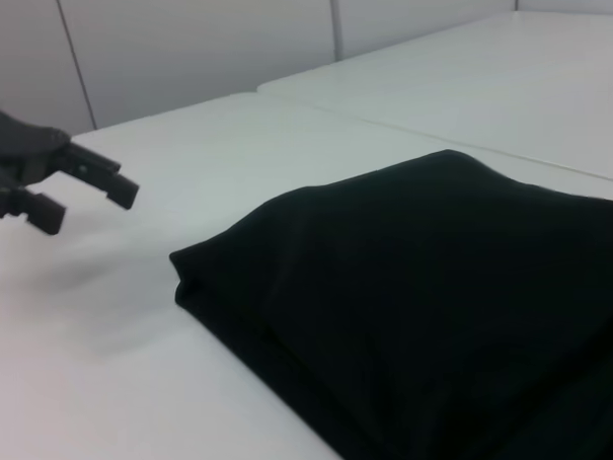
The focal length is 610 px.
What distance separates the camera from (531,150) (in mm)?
548

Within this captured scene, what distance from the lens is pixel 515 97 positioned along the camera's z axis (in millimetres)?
696

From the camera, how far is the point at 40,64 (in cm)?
86.2

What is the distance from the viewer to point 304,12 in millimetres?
979

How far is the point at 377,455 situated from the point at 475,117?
0.47m

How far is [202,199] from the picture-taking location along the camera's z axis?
1.794ft

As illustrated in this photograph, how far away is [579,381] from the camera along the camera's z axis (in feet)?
0.92

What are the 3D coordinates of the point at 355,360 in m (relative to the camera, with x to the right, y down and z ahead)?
(0.025, 0.067, 0.315)

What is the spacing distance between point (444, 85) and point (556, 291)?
19.45 inches

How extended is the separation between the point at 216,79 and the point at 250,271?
2.036 feet

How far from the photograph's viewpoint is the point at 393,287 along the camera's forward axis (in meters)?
0.37

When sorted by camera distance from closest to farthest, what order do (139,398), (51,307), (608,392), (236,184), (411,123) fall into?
(608,392) → (139,398) → (51,307) → (236,184) → (411,123)

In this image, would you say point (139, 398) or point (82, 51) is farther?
point (82, 51)

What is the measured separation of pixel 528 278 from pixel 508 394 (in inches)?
3.88

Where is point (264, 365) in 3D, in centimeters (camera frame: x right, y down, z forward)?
(-2.2, 7.1, 32.1)

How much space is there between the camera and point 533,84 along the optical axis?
0.73 metres

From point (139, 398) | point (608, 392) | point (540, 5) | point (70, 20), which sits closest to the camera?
point (608, 392)

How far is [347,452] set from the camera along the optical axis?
26.2cm

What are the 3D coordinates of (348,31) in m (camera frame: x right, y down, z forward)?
(0.069, -0.329, 1.023)

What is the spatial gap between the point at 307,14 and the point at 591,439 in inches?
33.68

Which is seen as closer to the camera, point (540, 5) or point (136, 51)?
point (136, 51)

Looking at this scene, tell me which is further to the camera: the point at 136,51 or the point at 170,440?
the point at 136,51

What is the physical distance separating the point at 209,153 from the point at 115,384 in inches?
14.41
